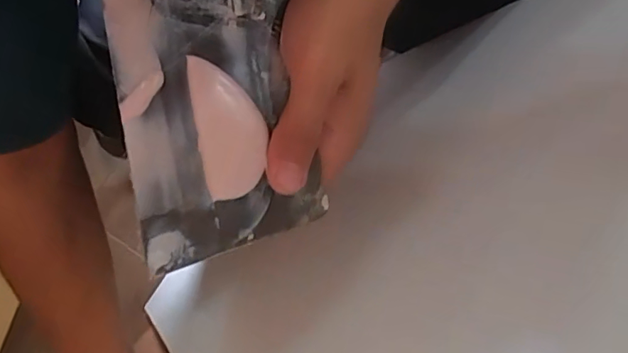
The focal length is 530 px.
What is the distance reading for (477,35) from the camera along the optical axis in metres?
0.371

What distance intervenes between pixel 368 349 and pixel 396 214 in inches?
3.28

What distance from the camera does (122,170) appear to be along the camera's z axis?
681 mm

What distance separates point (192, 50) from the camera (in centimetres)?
24.6

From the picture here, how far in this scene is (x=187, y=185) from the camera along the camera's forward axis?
24.6 centimetres

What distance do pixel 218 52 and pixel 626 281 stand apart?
0.587 ft

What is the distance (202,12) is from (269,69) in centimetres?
4.4

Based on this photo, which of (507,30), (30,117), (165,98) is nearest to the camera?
(165,98)

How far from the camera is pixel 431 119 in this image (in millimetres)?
344

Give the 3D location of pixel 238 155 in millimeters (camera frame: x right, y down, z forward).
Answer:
(-38, -11, 254)

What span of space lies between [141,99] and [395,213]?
15.7cm

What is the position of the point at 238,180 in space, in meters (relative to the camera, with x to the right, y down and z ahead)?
(-0.038, 0.002, 0.254)

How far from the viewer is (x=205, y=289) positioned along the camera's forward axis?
1.593 feet

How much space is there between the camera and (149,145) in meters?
0.239

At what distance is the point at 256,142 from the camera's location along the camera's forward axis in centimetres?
25.6

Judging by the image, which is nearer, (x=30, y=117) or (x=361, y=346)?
(x=361, y=346)

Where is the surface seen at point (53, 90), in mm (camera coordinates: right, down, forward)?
(-167, -54, 308)

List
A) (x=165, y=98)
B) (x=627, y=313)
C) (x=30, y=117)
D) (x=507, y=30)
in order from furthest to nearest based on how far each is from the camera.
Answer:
(x=507, y=30) > (x=30, y=117) > (x=165, y=98) > (x=627, y=313)

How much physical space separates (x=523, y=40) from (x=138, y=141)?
0.222 m

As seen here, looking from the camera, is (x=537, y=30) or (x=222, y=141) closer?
(x=222, y=141)

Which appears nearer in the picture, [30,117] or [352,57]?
[352,57]

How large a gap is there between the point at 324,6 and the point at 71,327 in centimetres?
30.3

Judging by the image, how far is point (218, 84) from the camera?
0.251 metres
